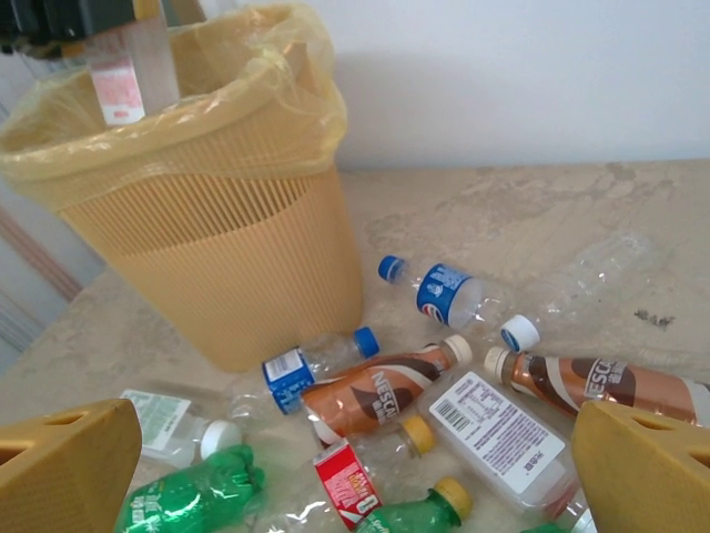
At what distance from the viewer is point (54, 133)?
0.380 metres

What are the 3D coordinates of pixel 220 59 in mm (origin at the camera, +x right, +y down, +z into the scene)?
(-142, -220, 468)

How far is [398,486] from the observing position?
35.8cm

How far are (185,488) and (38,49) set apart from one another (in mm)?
346

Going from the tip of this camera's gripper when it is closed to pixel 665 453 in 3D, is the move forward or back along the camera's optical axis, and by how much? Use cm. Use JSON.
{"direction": "back", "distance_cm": 2.6}

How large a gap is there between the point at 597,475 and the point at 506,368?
0.315m

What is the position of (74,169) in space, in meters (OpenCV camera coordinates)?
(-0.185, -0.063, 0.289)

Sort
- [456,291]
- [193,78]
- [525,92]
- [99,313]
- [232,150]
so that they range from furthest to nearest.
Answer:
1. [99,313]
2. [525,92]
3. [193,78]
4. [456,291]
5. [232,150]

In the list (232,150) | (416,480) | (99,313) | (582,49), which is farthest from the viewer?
(99,313)

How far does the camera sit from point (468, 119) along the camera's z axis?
63.7cm

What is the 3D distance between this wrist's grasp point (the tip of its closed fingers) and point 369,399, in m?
0.292

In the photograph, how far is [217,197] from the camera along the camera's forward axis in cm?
32.0

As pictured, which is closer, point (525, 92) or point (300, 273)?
point (300, 273)

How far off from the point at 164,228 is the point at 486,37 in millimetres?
462

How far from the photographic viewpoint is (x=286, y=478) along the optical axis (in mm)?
396

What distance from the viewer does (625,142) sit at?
1.904 ft

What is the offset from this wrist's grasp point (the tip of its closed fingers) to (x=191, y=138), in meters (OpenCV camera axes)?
(-0.104, -0.114, 0.185)

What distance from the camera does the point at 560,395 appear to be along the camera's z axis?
0.345m

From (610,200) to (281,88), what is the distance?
0.452 m

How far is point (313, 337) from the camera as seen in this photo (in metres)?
0.456

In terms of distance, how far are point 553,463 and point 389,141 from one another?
534 mm

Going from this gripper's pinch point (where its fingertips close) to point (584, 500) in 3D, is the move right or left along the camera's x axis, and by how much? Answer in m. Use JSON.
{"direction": "right", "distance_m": 0.155}

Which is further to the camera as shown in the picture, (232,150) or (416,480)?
(416,480)

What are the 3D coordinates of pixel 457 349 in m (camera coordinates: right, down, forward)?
(0.099, 0.080, 0.411)

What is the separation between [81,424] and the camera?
78 mm

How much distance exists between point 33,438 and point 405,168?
0.701 meters

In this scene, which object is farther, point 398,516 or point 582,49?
point 582,49
